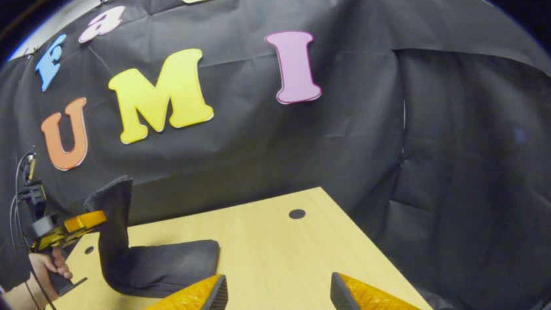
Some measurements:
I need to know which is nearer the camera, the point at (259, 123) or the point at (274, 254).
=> the point at (274, 254)
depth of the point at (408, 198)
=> 833 millimetres
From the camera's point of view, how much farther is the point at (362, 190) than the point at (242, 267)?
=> 391 millimetres
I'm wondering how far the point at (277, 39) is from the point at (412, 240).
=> 1174 millimetres
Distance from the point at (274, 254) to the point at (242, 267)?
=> 91 millimetres
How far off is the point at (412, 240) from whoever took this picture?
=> 828 millimetres
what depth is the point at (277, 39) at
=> 640 millimetres
